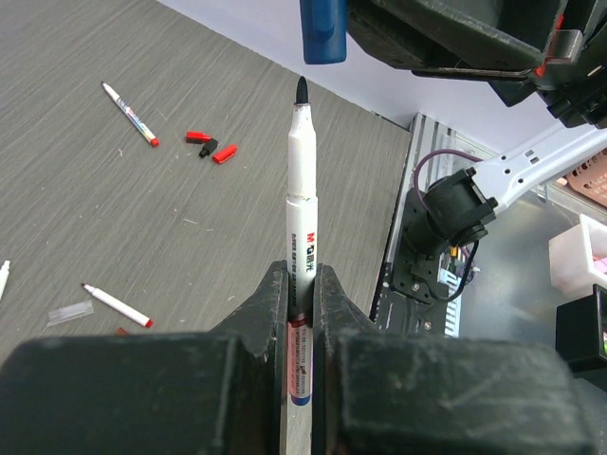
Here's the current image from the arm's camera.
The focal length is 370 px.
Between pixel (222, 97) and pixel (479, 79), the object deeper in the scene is pixel (222, 97).
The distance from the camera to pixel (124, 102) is 0.535m.
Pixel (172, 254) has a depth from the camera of 0.452m.
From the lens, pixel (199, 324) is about 0.423m away.
